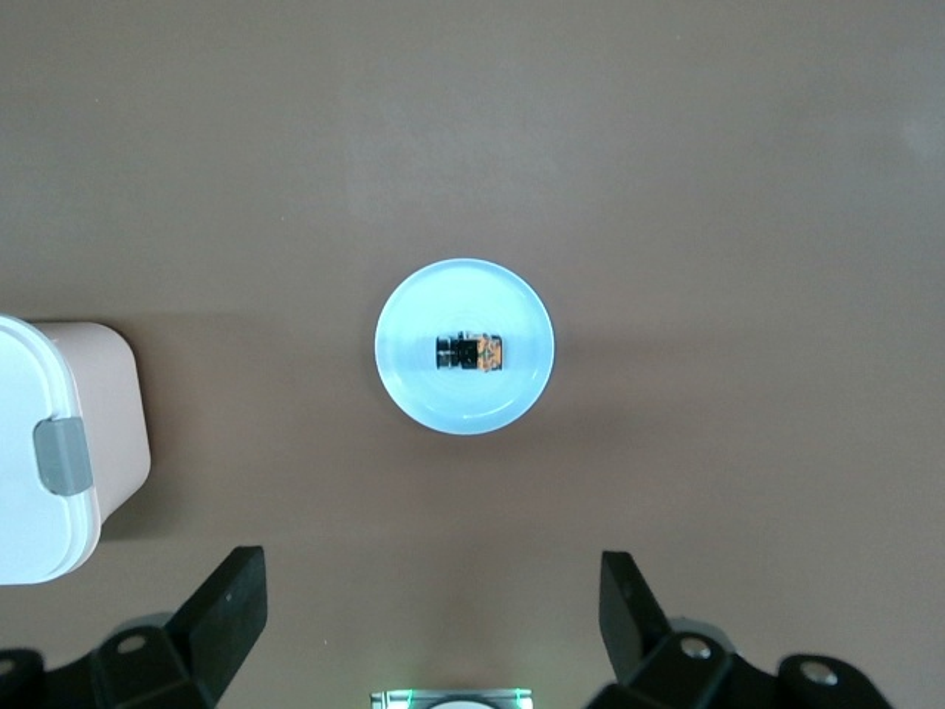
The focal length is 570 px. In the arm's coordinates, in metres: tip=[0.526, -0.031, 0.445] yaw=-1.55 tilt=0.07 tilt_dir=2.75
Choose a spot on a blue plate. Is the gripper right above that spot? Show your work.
Blue plate: pixel (454, 296)
Where the gripper would land: (473, 339)
Error right in the image ≈ -0.019 m
Error up in the image ≈ 0.043 m
Image right, in the arm's axes = (cos(yaw), sin(yaw)) = (cos(-1.55), sin(-1.55)) = (0.021, -1.000)
Image up, in the arm's axes = (-sin(yaw), cos(yaw)) = (1.000, 0.021)
Move = error right * image right + error up * image up = -0.019 * (0.021, -1.000) + 0.043 * (1.000, 0.021) = (0.043, 0.020) m
Goal = tip + move = (0.526, -0.031) + (0.043, 0.020) = (0.569, -0.011) m
Distance to move = sqrt(0.043^2 + 0.020^2) = 0.047 m
Lined up (within 0.02 m)? 0.047 >= 0.02, so no
